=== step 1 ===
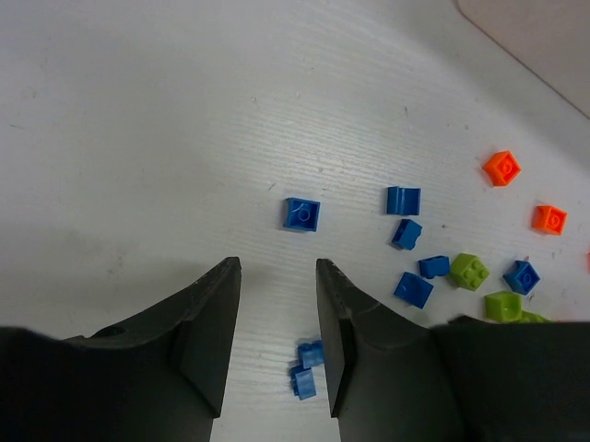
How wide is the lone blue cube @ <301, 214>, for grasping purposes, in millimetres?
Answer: 17 millimeters
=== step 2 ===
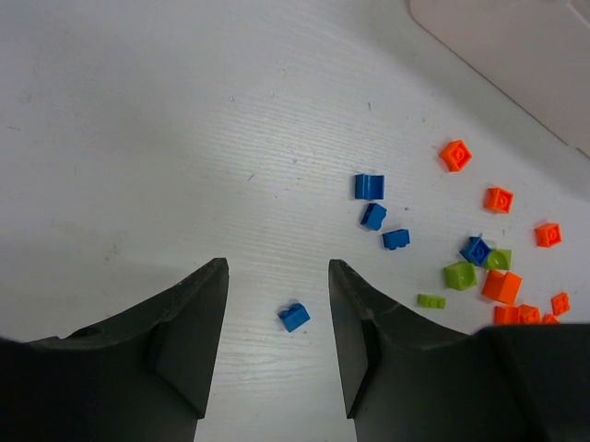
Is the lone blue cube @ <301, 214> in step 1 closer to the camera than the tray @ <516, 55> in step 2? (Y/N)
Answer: Y
